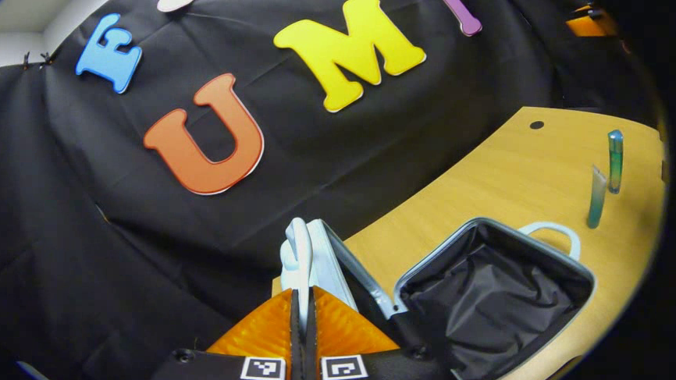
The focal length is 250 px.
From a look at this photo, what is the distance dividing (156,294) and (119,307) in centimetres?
12.8

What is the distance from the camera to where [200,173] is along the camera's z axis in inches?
20.92

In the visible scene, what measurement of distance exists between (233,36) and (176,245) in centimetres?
64.8

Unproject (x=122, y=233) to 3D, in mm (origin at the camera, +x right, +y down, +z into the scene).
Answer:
(-601, 149, 491)

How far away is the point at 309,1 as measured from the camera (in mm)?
460

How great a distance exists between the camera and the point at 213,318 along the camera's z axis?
0.58 meters

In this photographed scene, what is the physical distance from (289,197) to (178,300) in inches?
18.74

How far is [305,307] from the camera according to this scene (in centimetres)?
11.0

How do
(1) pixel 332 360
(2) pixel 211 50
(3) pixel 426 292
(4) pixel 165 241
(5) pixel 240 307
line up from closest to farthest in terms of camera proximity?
(1) pixel 332 360, (3) pixel 426 292, (2) pixel 211 50, (4) pixel 165 241, (5) pixel 240 307

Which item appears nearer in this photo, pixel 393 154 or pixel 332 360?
pixel 332 360

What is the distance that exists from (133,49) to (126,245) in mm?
638

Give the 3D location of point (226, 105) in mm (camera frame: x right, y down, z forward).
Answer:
(-255, -225, 503)

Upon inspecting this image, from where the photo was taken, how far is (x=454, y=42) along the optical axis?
54.8 centimetres

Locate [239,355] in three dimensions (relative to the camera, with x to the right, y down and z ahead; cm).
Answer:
(-3.1, 6.6, 6.2)

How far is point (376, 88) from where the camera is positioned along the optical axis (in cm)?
55.7

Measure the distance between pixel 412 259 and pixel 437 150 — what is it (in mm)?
351

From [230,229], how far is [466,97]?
0.78 m

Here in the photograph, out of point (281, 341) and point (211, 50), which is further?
point (211, 50)

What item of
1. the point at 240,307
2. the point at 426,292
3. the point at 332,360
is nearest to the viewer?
the point at 332,360

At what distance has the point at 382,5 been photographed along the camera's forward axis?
1.610 feet

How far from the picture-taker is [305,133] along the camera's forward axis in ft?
1.83

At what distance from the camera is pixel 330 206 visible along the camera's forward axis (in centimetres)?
62.1

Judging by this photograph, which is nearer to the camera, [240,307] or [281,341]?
[281,341]
